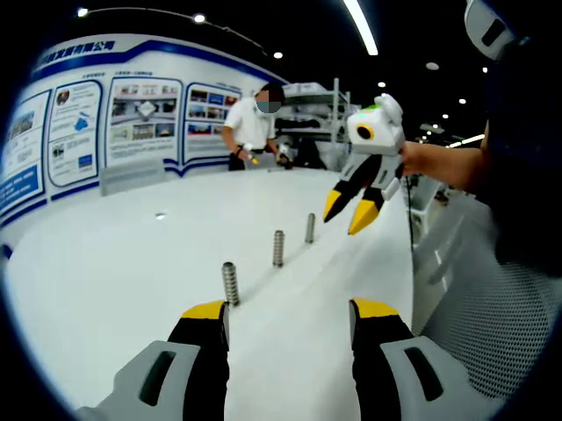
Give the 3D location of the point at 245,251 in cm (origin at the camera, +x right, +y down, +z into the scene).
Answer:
(-7.1, 6.2, 31.6)

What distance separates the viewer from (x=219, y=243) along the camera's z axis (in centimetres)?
33.2

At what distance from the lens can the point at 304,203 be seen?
62.9 cm

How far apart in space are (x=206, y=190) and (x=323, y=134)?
1943 mm

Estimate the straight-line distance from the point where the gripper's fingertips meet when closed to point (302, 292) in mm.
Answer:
122

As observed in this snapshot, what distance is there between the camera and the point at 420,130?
11.748 feet

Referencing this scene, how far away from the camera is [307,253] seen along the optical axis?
322 mm

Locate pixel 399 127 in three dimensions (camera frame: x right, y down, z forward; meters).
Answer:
(0.158, -0.122, 0.201)

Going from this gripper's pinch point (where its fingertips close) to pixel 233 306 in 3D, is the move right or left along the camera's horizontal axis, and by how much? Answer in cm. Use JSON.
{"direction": "left", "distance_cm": 6.5}

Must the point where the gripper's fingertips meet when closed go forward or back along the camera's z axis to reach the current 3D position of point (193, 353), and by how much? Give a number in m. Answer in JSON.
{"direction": "back", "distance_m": 0.064}

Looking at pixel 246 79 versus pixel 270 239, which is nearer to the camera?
pixel 270 239

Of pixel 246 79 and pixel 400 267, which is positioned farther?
pixel 246 79

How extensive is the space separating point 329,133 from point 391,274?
2.221 m

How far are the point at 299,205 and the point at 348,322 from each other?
44.8 centimetres

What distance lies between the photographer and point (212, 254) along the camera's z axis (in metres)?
0.294

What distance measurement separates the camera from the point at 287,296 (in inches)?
8.67

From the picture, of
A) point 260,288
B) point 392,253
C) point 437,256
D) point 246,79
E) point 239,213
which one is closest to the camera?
point 260,288

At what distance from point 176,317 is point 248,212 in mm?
365

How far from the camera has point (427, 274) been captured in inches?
9.93

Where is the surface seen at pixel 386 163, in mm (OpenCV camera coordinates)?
(140, -73, 225)

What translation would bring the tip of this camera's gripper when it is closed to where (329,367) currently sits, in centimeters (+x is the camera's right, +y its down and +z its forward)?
(3.7, 8.1, 0.9)

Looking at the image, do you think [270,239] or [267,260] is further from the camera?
[270,239]

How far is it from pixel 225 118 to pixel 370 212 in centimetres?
261.2

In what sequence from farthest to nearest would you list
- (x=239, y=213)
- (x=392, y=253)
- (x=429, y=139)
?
(x=429, y=139), (x=239, y=213), (x=392, y=253)

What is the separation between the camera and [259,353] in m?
0.139

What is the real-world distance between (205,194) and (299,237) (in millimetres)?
462

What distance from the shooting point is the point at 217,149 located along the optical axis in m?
2.307
